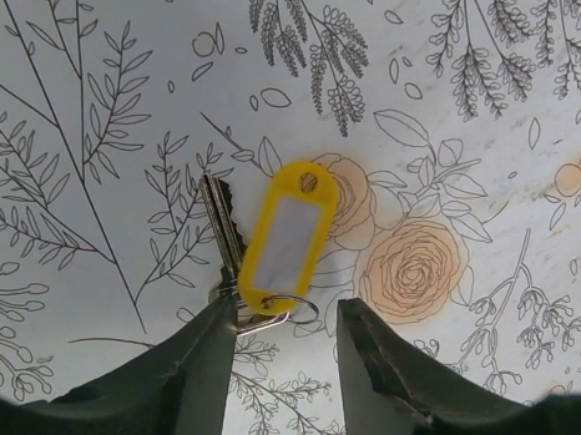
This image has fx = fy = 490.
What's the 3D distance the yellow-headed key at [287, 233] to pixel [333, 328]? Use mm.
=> 38
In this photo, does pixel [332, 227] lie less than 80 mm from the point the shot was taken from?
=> Nope
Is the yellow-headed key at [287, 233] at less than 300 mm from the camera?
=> Yep
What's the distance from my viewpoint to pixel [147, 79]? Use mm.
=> 129
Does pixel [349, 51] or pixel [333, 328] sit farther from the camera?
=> pixel [333, 328]
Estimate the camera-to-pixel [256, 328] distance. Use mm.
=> 155
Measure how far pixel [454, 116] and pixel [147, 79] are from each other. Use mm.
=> 91
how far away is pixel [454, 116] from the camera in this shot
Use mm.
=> 152
